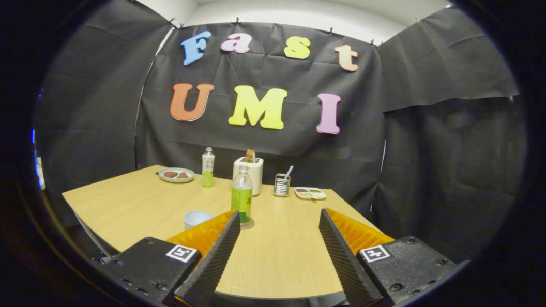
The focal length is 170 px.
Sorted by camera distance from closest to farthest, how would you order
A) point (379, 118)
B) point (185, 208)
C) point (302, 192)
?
point (185, 208)
point (302, 192)
point (379, 118)

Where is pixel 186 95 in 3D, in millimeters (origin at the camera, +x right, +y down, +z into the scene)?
(-605, -447, 968)

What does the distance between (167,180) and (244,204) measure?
48.9 cm

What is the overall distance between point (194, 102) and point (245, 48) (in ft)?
1.893

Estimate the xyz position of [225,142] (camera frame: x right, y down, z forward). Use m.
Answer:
(-0.289, -0.075, 0.988)

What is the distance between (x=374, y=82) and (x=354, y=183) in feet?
2.757

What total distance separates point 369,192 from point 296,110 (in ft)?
2.632

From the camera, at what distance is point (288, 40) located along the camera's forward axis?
3.167 ft

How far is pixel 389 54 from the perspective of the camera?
0.776 metres

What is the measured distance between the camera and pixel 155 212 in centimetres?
39.4

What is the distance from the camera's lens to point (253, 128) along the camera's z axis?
99.4 centimetres

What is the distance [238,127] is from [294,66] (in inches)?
24.34

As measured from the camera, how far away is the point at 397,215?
0.708m

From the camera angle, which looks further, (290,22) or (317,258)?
(290,22)

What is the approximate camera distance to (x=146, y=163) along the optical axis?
96.4 cm

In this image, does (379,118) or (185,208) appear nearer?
(185,208)

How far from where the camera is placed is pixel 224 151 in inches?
38.94

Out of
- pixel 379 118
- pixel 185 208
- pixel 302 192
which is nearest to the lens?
pixel 185 208

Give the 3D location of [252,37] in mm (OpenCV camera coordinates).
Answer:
(-175, -1005, 964)

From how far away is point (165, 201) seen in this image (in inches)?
19.14

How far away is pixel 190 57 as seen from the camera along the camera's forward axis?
3.132 feet

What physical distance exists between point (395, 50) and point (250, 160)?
1.313 metres
